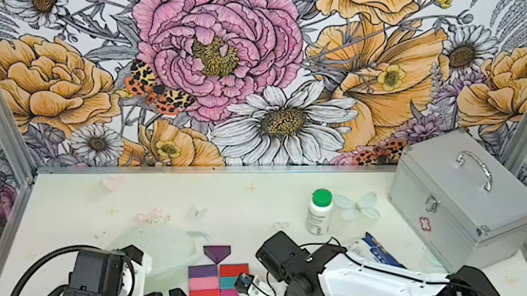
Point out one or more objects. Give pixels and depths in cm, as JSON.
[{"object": "purple triangular block", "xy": [216, 253], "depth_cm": 105.9}, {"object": "silver metal case", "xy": [461, 195], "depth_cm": 99.3}]
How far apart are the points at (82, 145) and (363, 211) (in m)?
0.69
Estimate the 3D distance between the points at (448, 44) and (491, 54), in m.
0.10
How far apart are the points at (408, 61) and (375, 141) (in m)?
0.22
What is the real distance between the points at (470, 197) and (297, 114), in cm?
41.5
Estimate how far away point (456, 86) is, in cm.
110.3
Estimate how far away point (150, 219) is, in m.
1.15
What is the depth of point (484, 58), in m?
1.05
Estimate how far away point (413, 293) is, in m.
0.58
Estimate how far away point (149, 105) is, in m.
1.13
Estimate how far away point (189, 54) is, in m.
1.04
